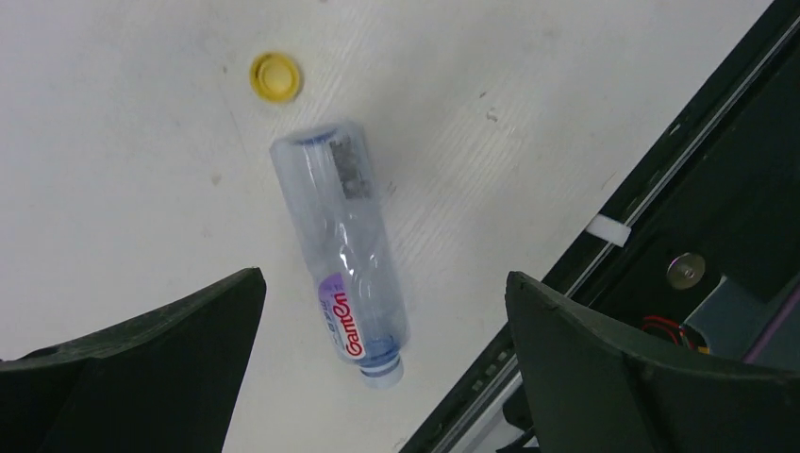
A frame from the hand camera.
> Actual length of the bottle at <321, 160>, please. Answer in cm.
~20.4 cm.
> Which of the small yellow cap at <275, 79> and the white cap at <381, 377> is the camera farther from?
The white cap.
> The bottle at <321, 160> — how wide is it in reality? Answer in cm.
~6.1 cm.
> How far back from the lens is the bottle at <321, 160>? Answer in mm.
~279 mm.
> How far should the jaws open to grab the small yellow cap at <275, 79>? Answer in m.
~0.032 m.
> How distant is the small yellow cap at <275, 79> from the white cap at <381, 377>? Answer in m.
~0.225 m.
